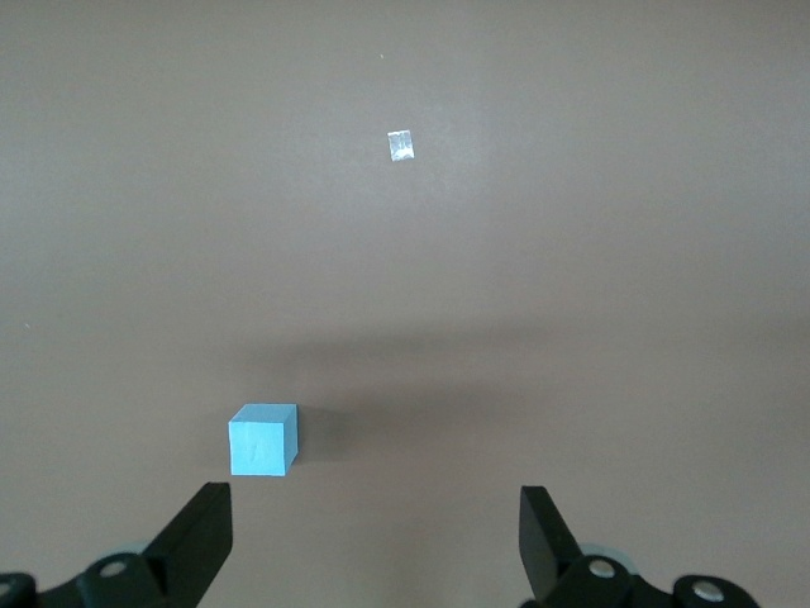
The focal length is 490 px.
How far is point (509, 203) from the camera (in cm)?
53.9
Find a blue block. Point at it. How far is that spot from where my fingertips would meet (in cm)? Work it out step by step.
Where the fingertips would meet: pixel (378, 495), depth: about 16.4 cm
Blue block: pixel (262, 431), depth: about 51.9 cm
Ahead = object depth - fingertip depth = 51.9 - 16.4 = 35.5 cm
Right of the fingertips: about -14.5 cm
Down from the fingertips: about 6.7 cm
Straight-line distance = sqrt(ahead^2 + right^2 + down^2) = sqrt(35.5^2 + (-14.5)^2 + 6.7^2) = 38.9 cm
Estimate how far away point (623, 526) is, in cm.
61.1
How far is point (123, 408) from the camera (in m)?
0.583
